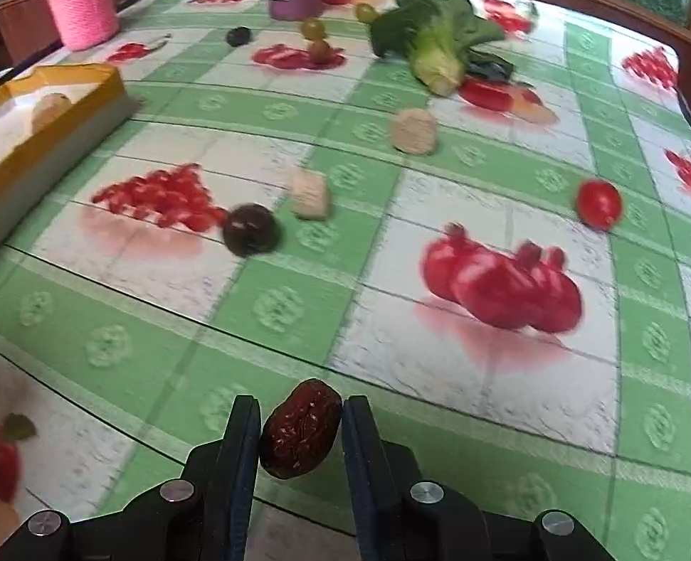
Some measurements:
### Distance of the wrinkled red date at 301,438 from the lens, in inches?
approx. 4.4 in

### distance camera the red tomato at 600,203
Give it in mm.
approx. 222 mm

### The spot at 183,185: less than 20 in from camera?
yes

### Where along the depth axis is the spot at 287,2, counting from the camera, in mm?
approx. 414 mm

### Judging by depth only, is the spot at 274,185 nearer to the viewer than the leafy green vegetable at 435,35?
yes

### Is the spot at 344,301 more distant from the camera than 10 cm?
yes

